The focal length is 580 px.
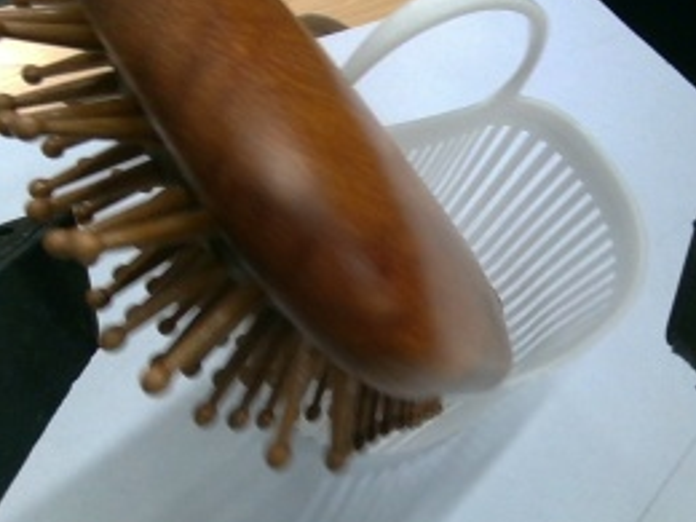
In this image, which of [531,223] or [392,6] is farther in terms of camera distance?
[392,6]

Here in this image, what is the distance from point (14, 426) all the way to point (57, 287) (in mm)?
18

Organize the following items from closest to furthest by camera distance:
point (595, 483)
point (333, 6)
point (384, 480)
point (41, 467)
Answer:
point (41, 467) → point (384, 480) → point (595, 483) → point (333, 6)

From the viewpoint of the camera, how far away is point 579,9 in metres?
0.469

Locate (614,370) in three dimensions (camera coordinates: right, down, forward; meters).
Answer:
(0.133, 0.055, 0.287)

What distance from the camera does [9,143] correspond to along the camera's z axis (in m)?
0.253

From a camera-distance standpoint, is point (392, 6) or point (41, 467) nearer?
point (41, 467)

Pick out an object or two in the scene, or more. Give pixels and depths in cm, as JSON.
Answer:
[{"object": "wooden hairbrush", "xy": [287, 191], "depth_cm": 5.0}]

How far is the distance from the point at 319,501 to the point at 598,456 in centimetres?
13.2

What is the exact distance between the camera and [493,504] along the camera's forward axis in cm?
23.1

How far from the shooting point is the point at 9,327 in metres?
0.068

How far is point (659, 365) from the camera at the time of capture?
29.8cm

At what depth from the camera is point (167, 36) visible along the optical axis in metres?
0.053

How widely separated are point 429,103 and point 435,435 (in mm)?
208

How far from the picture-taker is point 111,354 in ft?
0.713

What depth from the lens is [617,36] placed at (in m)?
0.464

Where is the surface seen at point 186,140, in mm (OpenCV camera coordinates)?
(-14, -11, 52)

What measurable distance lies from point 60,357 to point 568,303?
18.2cm
